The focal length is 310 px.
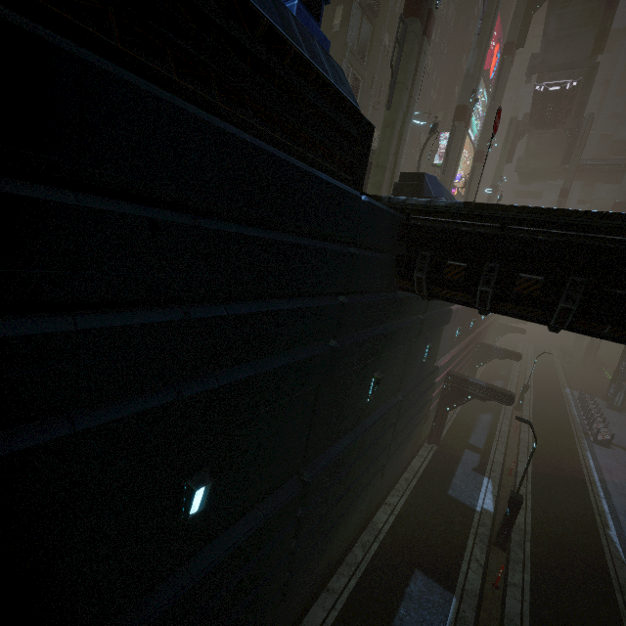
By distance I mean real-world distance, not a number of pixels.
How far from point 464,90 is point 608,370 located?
53268 mm

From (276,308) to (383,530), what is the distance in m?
13.0

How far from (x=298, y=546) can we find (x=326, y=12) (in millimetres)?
25918

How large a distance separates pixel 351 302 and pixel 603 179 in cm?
5590

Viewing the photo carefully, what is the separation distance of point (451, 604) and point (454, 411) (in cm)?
1607

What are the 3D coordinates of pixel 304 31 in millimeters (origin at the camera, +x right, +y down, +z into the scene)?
(-124, -4208, 4684)

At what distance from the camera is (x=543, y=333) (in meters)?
75.1

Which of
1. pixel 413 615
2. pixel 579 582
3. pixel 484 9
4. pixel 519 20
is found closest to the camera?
pixel 413 615

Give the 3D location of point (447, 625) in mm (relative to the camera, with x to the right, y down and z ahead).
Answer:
(4287, 9961, 9977)

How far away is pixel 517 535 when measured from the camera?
1401 cm

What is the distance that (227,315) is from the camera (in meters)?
3.69

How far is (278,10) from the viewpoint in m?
4.07

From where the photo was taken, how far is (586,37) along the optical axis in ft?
94.0

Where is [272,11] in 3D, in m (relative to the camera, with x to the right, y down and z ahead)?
(-0.50, -3.73, 3.87)

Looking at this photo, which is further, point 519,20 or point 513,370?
point 513,370

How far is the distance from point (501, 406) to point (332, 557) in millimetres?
23444

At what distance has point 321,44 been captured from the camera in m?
5.25

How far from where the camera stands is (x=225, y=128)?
3.04 meters

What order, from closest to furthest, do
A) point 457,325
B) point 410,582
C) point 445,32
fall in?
point 410,582 < point 457,325 < point 445,32

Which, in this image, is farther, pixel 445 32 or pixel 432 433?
pixel 445 32

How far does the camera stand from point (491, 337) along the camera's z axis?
4378 cm

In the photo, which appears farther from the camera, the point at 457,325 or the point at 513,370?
the point at 513,370

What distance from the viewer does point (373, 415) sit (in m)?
10.1
